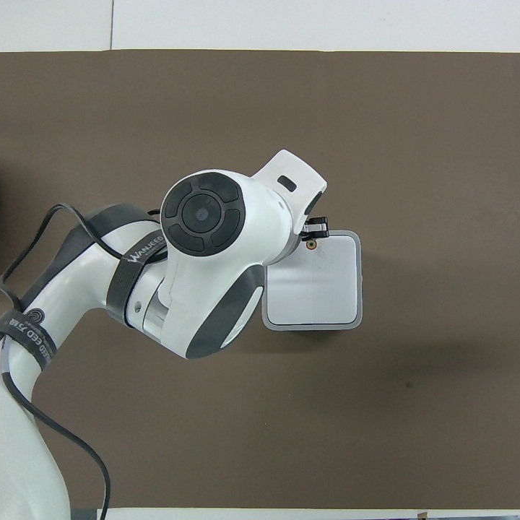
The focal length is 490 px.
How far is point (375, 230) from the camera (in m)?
0.865
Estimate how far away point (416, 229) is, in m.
0.865
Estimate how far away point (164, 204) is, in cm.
39.9
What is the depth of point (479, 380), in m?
0.839
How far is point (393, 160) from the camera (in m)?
0.878
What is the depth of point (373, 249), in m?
0.862
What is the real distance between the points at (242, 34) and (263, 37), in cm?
4.0
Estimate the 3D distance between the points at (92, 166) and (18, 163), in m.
0.135
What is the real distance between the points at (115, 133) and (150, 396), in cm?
46.5
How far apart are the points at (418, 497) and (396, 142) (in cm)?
60.3
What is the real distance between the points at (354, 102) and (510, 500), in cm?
72.6
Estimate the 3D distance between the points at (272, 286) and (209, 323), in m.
0.303
